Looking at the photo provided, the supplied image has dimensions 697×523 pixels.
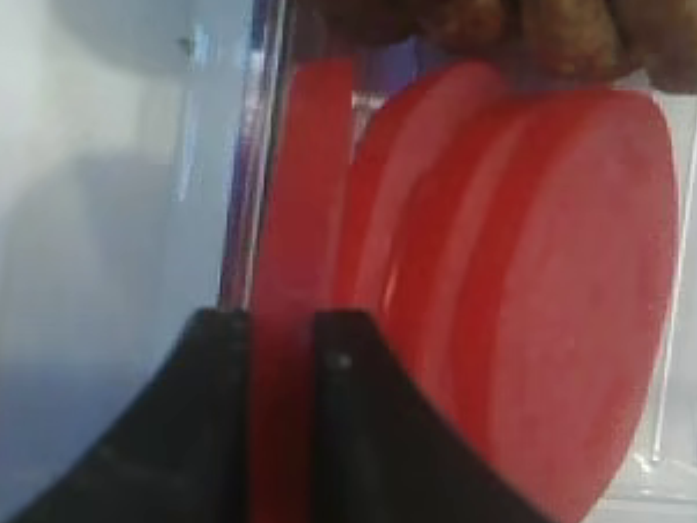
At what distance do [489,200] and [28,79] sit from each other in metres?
0.090

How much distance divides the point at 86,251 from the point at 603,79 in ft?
0.333

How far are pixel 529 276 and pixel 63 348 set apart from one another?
90 millimetres

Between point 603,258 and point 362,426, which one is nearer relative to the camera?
point 362,426

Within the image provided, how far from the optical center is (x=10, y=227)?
0.696ft

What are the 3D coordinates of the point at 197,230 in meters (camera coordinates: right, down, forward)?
(-0.030, -0.006, 0.221)

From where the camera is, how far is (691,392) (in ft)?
0.839

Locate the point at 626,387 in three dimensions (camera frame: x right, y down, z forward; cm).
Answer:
(5.5, 2.5, 23.3)

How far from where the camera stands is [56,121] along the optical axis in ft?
0.694

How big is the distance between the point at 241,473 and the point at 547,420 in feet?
0.375

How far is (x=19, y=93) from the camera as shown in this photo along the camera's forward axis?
0.209 meters

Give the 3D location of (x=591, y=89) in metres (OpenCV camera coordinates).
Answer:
(0.043, -0.031, 0.203)

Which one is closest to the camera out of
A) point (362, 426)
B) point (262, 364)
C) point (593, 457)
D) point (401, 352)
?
point (362, 426)

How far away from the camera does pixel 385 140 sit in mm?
176

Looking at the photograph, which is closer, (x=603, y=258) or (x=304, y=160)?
(x=304, y=160)

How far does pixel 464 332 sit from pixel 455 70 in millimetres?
43

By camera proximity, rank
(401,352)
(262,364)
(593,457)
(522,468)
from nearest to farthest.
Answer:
(262,364)
(401,352)
(522,468)
(593,457)

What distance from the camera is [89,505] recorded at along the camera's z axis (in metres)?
0.079

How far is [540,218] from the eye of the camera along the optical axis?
187 mm

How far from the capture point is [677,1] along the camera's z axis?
181 mm

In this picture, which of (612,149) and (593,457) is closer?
(612,149)

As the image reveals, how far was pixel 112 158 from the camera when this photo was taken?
215 millimetres

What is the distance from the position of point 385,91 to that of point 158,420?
0.104m
